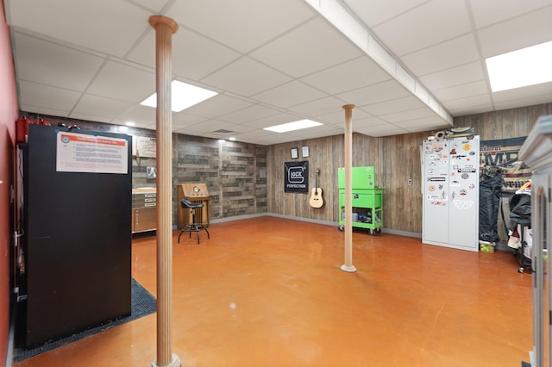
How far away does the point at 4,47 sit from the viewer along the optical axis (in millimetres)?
1705

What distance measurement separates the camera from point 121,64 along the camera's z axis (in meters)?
2.44

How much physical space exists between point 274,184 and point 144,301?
20.2 feet

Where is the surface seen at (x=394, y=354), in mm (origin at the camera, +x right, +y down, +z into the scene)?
(890, 1284, 1875)

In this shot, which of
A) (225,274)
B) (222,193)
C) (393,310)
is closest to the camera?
(393,310)

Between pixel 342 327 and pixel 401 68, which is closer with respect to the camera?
pixel 342 327

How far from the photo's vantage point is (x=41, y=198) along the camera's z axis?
1961mm

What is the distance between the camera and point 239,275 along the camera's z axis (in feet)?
11.2

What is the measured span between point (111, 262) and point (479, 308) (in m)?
3.61

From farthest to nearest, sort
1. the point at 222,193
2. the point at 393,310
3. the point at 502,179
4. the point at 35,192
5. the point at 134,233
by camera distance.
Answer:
the point at 222,193 → the point at 134,233 → the point at 502,179 → the point at 393,310 → the point at 35,192

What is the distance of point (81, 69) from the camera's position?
2.56 metres

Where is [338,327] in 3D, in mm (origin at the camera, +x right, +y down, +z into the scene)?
(553, 1278, 2211)

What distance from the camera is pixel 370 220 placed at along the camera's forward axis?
19.1 ft

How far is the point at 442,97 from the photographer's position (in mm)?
3834

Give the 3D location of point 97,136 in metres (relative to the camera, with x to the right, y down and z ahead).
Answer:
(-1.55, -0.41, 2.18)

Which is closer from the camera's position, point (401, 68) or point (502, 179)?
point (401, 68)

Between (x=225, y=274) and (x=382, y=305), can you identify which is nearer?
(x=382, y=305)

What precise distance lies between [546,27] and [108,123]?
21.3 ft

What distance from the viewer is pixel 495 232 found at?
4.45 meters

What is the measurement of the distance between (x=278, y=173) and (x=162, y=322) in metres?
6.93

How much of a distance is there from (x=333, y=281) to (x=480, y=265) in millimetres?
2391

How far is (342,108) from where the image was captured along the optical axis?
4023mm

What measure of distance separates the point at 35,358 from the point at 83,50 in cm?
248
